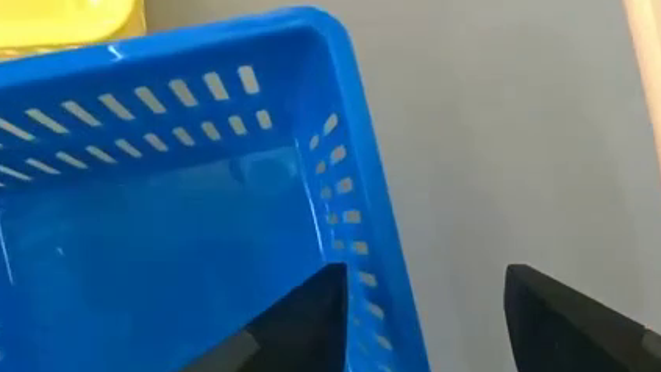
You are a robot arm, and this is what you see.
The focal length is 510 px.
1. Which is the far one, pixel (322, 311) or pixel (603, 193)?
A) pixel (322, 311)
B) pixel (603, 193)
B) pixel (603, 193)
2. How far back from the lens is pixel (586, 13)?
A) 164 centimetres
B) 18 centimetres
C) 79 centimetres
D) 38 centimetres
B) 18 centimetres
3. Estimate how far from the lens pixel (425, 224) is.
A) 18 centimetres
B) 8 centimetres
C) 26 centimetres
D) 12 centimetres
A) 18 centimetres
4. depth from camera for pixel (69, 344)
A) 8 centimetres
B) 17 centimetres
B) 17 centimetres
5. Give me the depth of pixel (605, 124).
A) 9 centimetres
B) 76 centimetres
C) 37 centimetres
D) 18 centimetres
D) 18 centimetres
